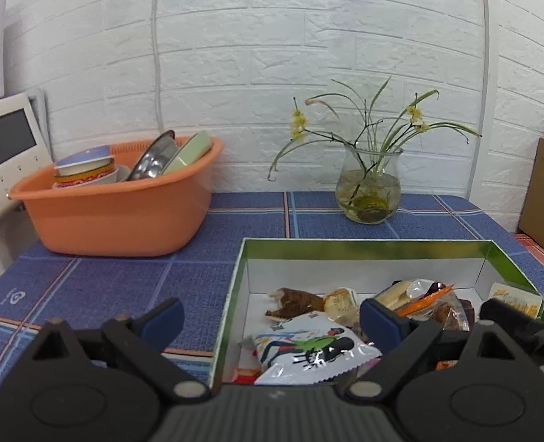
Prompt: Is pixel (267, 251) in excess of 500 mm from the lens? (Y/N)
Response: N.

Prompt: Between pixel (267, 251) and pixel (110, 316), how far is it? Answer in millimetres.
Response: 187 mm.

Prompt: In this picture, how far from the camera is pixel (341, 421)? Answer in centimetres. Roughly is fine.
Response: 5 cm.

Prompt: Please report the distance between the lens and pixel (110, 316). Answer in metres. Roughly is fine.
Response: 0.28 m.

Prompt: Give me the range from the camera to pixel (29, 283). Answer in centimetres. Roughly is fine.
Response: 32 cm.

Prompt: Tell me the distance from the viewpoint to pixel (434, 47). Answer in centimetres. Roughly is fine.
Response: 45 cm.

